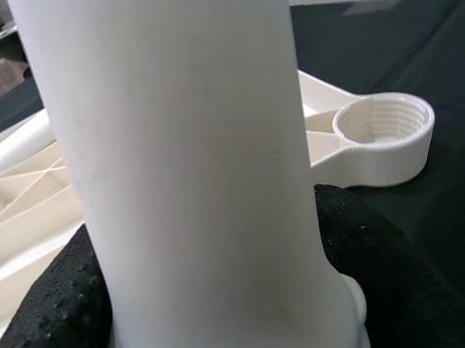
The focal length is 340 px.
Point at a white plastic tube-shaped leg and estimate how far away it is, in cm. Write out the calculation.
Pixel: (168, 85)
Opposite edges: (82, 201), (307, 152)
Apparent span = sqrt((307 - 82)^2 + (201 - 152)^2) = 230 px
True span: about 4.1 cm
Distance from the camera = focal length * true span / apparent span = 340 * 4.1 / 230 = 6.1 cm
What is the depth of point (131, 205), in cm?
5.6
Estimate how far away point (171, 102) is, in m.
0.058
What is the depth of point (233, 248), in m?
0.055
